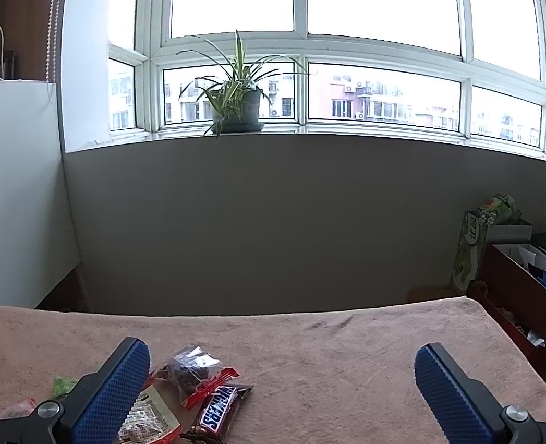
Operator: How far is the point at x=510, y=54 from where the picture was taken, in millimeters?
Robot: 1314 mm.
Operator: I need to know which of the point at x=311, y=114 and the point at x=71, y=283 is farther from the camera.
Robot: The point at x=311, y=114.
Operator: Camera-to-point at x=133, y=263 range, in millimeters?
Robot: 831 mm.
